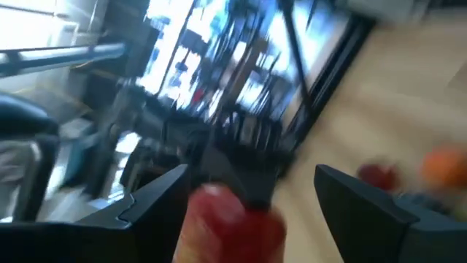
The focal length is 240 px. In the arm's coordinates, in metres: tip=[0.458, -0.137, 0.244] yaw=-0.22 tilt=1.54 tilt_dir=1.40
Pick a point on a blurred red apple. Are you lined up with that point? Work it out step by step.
Blurred red apple: pixel (230, 218)
Spot straight below the gripper: right of the image
Gap right in the image ~ -0.024 m
Gap up in the image ~ -0.005 m
Image right, in the arm's axes = (cos(yaw), sin(yaw)) = (cos(-0.22), sin(-0.22)) = (0.976, -0.218)
Image up, in the arm's axes = (-sin(yaw), cos(yaw)) = (0.218, 0.976)
Move = gap right * image right + gap up * image up = -0.024 * (0.976, -0.218) + (-0.005) * (0.218, 0.976) = (-0.025, 0.000) m
New position = tip + move = (0.458, -0.137) + (-0.025, 0.000) = (0.433, -0.137) m
Distance to move = sqrt((-0.025)**2 + 0.000**2) = 0.025 m
Lined up (within 0.02 m)? 0.025 >= 0.02, so no
